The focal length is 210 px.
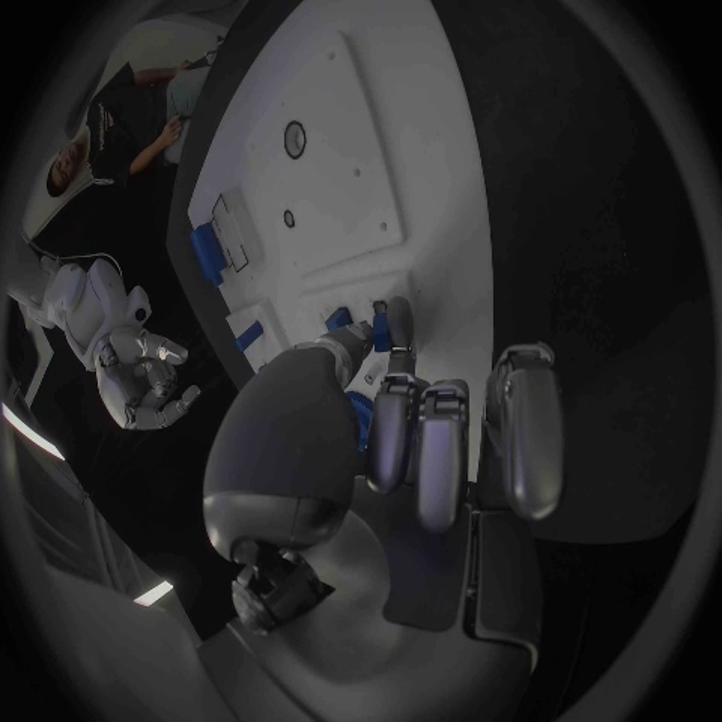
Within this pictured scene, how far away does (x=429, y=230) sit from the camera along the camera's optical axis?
0.351 ft

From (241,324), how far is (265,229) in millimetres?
160

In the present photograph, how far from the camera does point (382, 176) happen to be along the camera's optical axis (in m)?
0.096

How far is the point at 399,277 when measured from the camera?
0.410ft

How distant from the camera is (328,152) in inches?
3.93

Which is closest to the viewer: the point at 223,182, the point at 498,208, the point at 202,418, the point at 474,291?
the point at 498,208

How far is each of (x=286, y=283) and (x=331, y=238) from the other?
0.087m

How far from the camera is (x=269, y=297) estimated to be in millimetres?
227

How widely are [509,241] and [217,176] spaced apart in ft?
0.958

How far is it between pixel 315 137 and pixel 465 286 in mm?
124

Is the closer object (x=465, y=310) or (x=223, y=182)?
(x=465, y=310)

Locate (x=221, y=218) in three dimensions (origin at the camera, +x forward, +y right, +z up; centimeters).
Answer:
(16.8, -15.6, 12.5)

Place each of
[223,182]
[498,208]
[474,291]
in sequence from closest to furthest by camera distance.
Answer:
[498,208], [474,291], [223,182]

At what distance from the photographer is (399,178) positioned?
0.323 feet

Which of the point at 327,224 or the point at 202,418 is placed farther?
the point at 202,418

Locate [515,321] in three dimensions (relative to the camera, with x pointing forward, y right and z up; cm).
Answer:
(10.9, 9.9, 2.1)

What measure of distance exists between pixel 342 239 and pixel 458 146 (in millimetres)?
87

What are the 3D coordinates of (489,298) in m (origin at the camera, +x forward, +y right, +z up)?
(0.108, 0.078, 0.031)

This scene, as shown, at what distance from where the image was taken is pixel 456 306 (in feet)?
0.402

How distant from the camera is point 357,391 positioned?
231mm

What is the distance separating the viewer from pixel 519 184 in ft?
0.229

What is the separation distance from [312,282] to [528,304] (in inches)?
6.77
